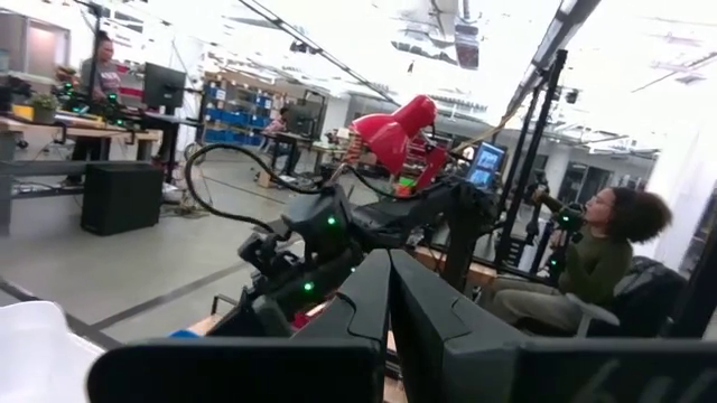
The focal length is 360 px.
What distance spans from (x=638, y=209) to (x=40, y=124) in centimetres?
389.7

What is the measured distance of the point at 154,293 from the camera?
2.438 metres

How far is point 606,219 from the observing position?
176.1cm

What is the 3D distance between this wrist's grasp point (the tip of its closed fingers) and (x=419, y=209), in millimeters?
444

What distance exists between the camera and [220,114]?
528.5 centimetres

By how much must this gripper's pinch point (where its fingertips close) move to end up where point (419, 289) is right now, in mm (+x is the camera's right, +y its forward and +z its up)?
(2, -32, 1)

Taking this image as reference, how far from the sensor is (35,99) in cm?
272.2

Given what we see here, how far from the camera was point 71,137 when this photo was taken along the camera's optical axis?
296.4 centimetres

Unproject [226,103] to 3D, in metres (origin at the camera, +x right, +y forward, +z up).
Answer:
(-1.965, 5.305, 1.481)

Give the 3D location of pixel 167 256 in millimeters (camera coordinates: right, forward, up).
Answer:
(-1618, 3020, -441)

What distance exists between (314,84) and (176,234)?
9.886ft

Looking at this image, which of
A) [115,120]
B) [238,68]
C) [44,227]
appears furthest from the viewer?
[238,68]

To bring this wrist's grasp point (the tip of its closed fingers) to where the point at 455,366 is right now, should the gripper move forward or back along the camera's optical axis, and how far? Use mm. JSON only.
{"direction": "back", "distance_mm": 54}

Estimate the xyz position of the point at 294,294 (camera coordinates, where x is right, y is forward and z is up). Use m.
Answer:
(-0.075, 0.409, -0.102)

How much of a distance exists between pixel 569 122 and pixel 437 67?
1.853m

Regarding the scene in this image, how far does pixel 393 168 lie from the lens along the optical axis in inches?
24.40

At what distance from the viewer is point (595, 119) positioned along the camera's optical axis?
452.5cm

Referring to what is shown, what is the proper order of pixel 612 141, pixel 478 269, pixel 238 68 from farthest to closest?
pixel 238 68, pixel 612 141, pixel 478 269

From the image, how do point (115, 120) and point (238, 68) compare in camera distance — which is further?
point (238, 68)

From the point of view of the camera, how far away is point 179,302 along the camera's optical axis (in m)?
2.409

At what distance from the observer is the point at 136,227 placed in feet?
11.060

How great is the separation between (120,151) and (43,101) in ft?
3.139

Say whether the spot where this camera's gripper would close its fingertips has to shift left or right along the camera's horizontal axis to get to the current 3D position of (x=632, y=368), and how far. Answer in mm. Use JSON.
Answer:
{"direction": "right", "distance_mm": 17}

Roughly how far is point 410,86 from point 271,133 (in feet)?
7.137

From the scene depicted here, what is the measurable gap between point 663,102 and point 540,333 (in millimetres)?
3938

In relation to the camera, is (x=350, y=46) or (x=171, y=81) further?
(x=350, y=46)

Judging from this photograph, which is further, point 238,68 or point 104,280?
point 238,68
